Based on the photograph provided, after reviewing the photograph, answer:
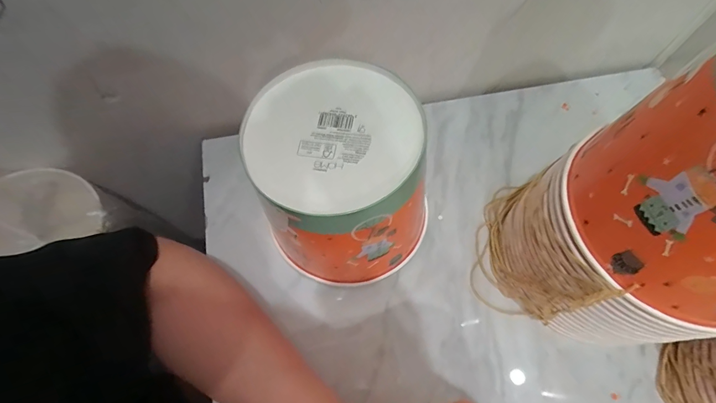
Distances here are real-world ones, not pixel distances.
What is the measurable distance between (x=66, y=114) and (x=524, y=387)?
0.524 metres

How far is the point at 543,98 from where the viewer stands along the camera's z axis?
447 mm

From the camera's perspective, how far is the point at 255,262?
0.344m

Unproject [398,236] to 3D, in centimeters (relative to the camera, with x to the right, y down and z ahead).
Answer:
(3.3, 2.8, 28.5)

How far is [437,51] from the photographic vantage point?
377 mm

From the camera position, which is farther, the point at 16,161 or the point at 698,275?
the point at 16,161

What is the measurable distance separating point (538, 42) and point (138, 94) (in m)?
0.430

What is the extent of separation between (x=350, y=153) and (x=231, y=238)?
176 mm

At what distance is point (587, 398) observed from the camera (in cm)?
30.3

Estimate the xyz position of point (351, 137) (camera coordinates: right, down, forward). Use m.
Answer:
(-0.005, -0.047, 0.255)

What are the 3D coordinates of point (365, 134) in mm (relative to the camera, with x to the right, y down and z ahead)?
(5, -48, 254)

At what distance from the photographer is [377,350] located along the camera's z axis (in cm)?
31.5

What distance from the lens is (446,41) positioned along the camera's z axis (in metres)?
0.368

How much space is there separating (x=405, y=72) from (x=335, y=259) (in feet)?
0.753

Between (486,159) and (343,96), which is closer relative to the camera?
(343,96)

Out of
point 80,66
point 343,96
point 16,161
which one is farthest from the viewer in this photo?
point 16,161

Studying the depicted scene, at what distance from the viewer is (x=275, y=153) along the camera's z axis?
25.1cm

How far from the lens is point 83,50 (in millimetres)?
285

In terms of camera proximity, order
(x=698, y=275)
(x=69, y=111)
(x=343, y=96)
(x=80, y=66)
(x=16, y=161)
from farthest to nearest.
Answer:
(x=16, y=161) > (x=69, y=111) > (x=80, y=66) > (x=343, y=96) > (x=698, y=275)

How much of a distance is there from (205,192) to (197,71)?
13.2 centimetres

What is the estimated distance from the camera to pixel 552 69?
43.7cm

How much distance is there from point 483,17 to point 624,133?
7.85 inches
